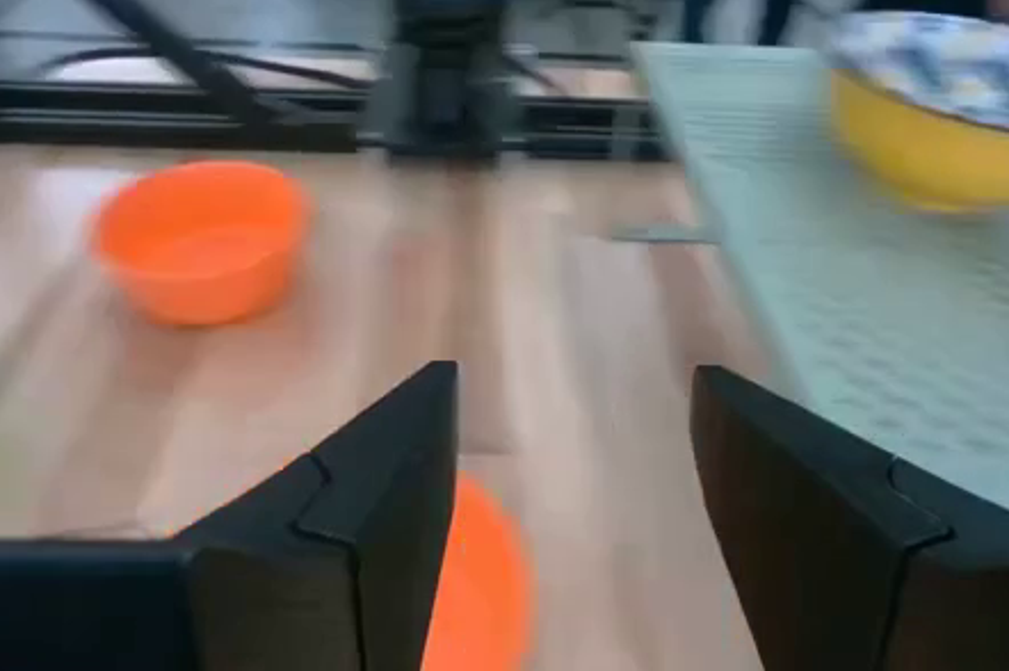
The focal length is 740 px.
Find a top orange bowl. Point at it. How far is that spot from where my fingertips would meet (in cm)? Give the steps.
Where the fingertips would meet: pixel (587, 393), depth: about 10.9 cm
Top orange bowl: pixel (199, 227), depth: about 47.0 cm
Ahead = object depth - fingertip depth = 47.0 - 10.9 = 36.1 cm
Right of the fingertips: about -21.2 cm
Down from the fingertips: about -4.4 cm
Total distance = sqrt(ahead^2 + right^2 + down^2) = sqrt(36.1^2 + (-21.2)^2 + (-4.4)^2) = 42.1 cm
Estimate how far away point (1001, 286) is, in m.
0.267
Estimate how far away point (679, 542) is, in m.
0.329
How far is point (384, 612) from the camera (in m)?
0.068
